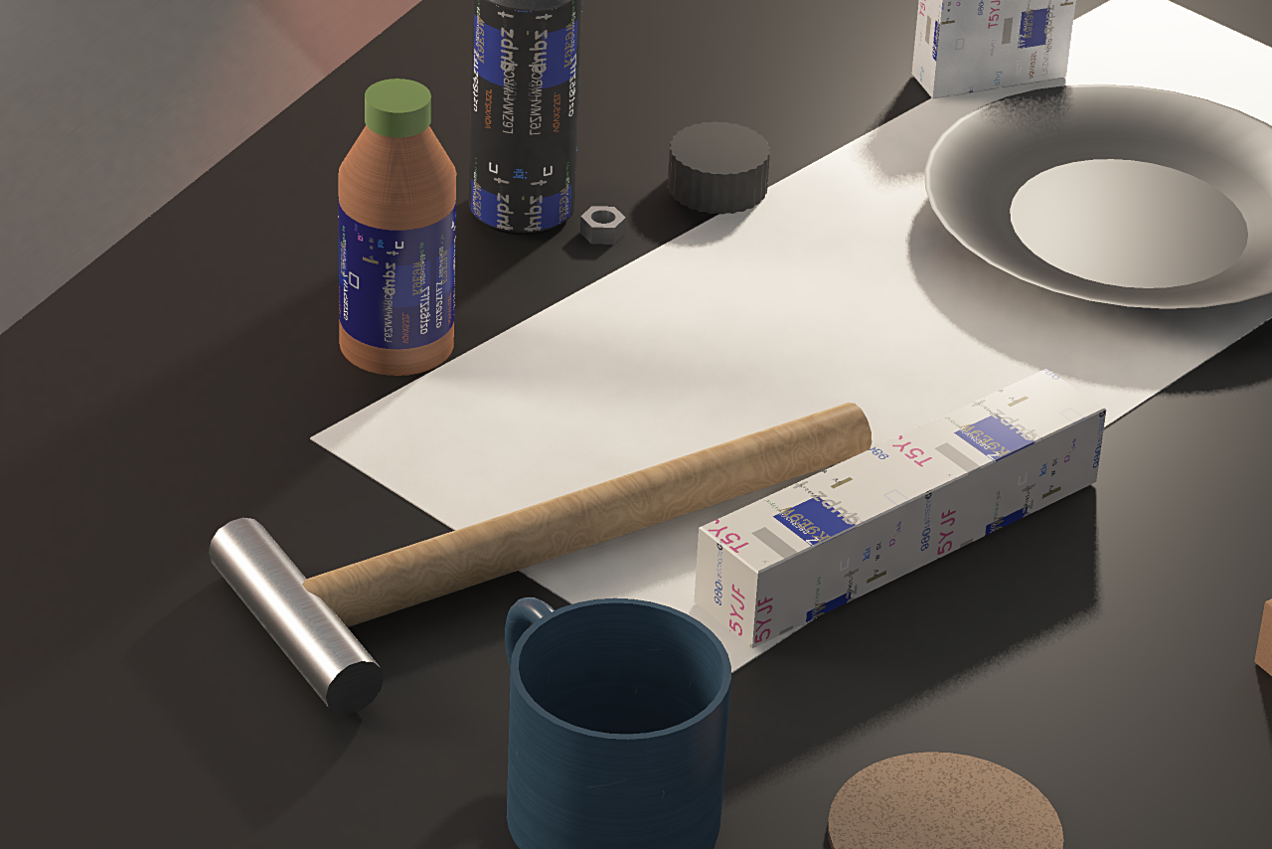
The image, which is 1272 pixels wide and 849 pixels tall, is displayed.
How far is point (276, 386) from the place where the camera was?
1737mm

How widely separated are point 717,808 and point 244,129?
6.037ft

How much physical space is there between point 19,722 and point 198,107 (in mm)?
1780

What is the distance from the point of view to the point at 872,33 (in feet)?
6.65

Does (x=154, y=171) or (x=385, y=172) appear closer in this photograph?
(x=385, y=172)

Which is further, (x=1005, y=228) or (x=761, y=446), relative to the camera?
(x=1005, y=228)

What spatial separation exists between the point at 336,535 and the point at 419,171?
0.17 m

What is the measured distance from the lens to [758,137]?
1.89 metres

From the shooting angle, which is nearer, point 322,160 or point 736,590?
point 736,590

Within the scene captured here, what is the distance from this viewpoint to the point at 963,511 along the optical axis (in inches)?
64.69

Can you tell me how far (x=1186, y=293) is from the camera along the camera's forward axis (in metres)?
1.81

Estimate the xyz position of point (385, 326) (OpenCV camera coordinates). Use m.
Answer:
(-0.116, -0.045, 1.732)

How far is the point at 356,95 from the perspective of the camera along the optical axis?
195.1 cm

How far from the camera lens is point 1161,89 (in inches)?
76.57

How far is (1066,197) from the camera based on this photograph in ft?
6.20

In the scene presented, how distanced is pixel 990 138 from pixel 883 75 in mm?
102

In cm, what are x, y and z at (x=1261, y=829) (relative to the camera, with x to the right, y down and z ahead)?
(25.4, 16.4, 151.4)
